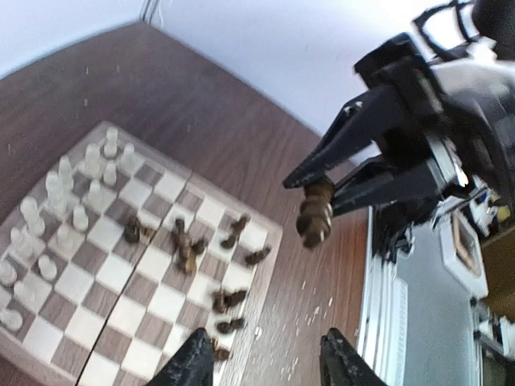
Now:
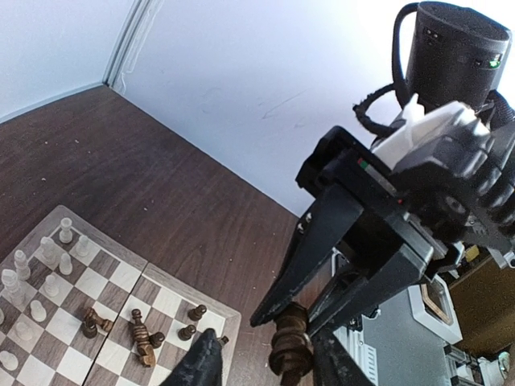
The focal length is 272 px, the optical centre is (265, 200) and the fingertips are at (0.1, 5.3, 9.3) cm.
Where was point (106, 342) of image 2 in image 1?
[148, 247]
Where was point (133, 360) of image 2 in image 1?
[174, 267]
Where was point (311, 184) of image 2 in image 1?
[368, 75]
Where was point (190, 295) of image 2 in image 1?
[234, 205]
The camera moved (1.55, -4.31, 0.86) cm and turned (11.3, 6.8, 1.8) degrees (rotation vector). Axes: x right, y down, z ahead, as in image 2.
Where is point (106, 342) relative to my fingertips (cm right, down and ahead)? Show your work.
Match in image 1: (148, 247)
Lens distortion: too large to triangulate
Depth ~ 21.8 cm
Right of the camera ~ -16.1 cm
Down from the camera ~ 14.3 cm
From the fingertips = (right, down, depth) - fingertips = (-16.1, 14.3, 21.8) - (0.1, 5.3, 9.3) = (-16.2, 9.0, 12.5) cm
Between the fingers? no
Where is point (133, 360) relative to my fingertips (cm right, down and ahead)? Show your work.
Match in image 1: (174, 267)
Lens distortion: too large to triangulate
Depth ~ 22.3 cm
Right of the camera ~ -13.5 cm
Down from the camera ~ 16.4 cm
From the fingertips = (right, down, depth) - fingertips = (-13.5, 16.4, 22.3) - (0.1, 5.3, 9.3) = (-13.6, 11.1, 13.0) cm
Between the fingers? no
